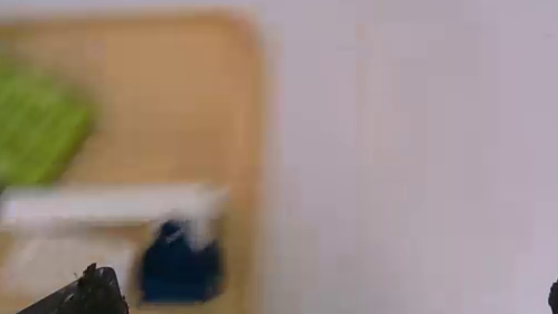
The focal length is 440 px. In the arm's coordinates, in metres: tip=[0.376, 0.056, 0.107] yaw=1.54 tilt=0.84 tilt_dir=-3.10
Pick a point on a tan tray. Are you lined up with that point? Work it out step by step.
Tan tray: at (176, 51)
Where the gripper would land if it went straight down: (351, 300)
Error right in the picture ~ -0.104 m
Error up in the picture ~ 0.143 m
Picture right, in the arm's axes = (cos(yaw), sin(yaw)) = (cos(1.54), sin(1.54)) = (0.031, 1.000)
Picture up, in the arm's axes = (-sin(yaw), cos(yaw)) = (-1.000, 0.031)
Move = error right * picture right + error up * picture up = -0.104 * (0.031, 1.000) + 0.143 * (-1.000, 0.031) = (-0.146, -0.100) m
Target = tip + move = (0.376, 0.056) + (-0.146, -0.100) = (0.230, -0.044) m
Length of the move = sqrt((-0.146)**2 + (-0.100)**2) = 0.177 m
Lined up (within 0.02 m)? 0.177 >= 0.02, so no
